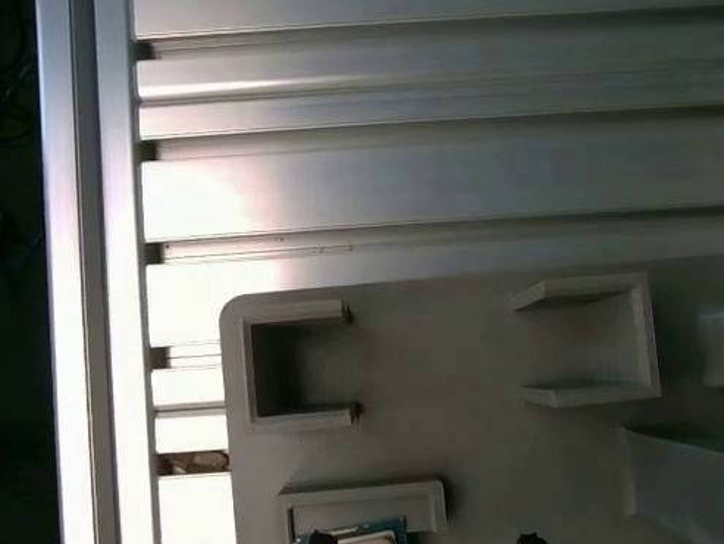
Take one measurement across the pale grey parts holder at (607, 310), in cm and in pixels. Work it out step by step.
True span: about 3.7 cm
Opposite edges: (578, 279), (592, 403)
Span in the image = sqrt((592 - 578)^2 + (403 - 279)^2) = 125 px
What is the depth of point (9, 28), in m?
1.062
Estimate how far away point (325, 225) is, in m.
0.219
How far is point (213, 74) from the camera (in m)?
0.221
